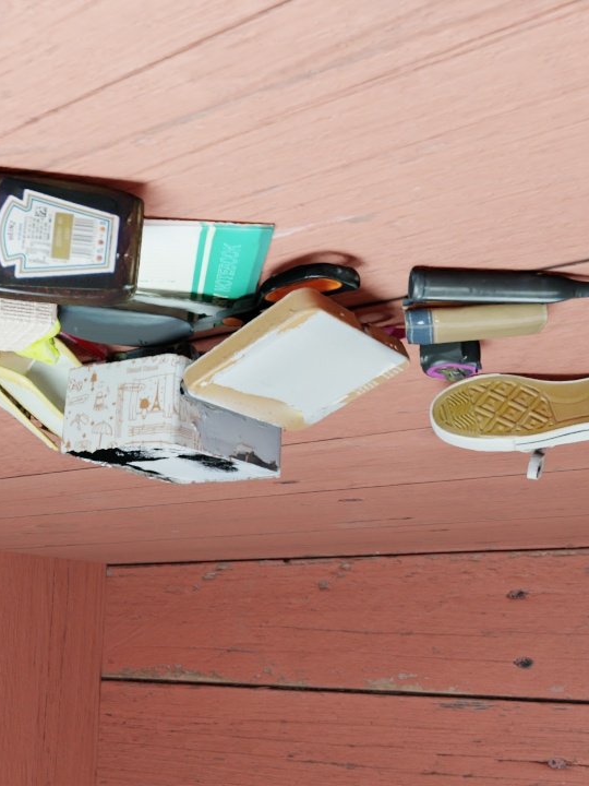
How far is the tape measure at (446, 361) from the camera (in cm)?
94.3
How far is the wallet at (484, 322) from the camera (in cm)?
84.5
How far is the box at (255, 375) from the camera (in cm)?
85.4
